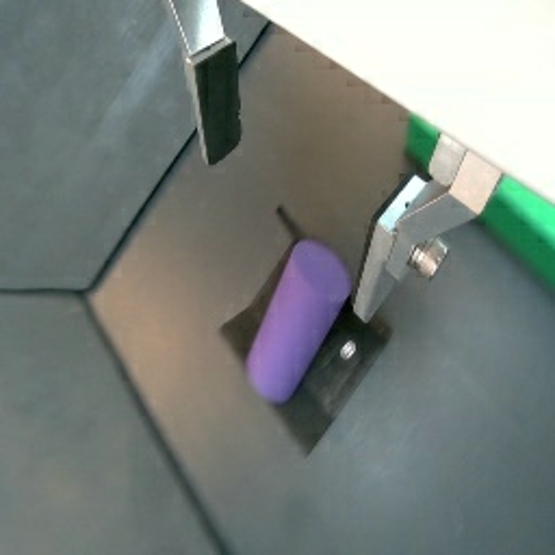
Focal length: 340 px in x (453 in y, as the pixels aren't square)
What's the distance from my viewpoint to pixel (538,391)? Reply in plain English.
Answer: Depth: 27.7 centimeters.
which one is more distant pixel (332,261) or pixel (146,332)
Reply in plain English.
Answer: Farther: pixel (146,332)
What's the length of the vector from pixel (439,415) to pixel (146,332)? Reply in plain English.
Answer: Best guess: 31.2 centimeters.
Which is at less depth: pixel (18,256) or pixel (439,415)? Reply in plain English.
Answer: The nearer one is pixel (439,415).
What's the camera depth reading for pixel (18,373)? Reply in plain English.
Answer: 35.8 centimeters from the camera.
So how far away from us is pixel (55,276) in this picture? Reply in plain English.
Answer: The depth is 40.8 centimeters.
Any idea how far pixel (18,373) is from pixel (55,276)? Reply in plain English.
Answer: Looks like 9.3 centimeters.
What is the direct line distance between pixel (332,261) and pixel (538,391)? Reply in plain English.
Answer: Around 19.0 centimeters.
